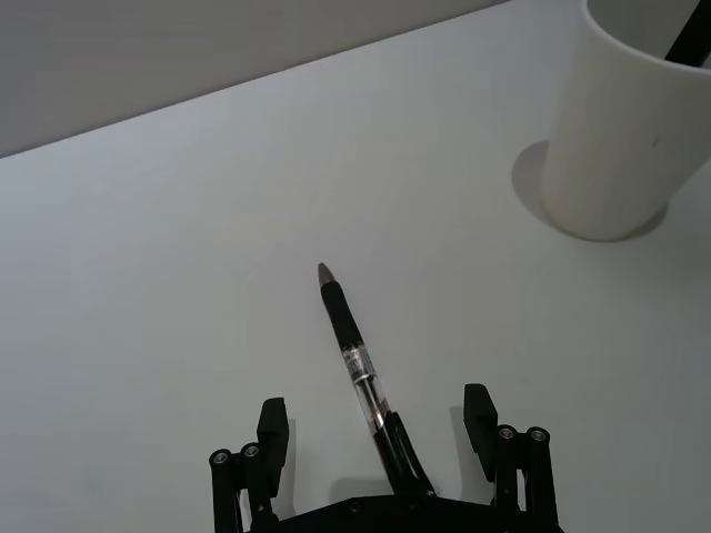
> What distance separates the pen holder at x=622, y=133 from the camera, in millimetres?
Approximately 199 mm.
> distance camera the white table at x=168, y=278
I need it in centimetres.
It's 25.8 cm away.
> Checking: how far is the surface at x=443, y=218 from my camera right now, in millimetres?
290 mm from the camera.
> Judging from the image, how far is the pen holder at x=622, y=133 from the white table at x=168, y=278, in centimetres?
My estimate is 25.0 cm.
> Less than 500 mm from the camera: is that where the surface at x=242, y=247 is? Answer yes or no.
yes
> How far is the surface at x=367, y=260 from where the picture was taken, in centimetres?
26.9 cm.
